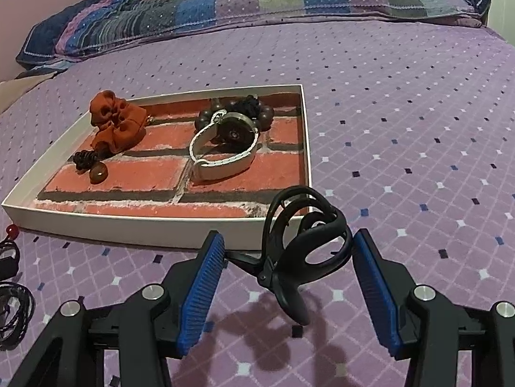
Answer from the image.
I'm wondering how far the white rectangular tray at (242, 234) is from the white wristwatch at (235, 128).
136mm
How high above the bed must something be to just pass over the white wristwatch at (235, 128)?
38mm
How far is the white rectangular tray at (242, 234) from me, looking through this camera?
193mm
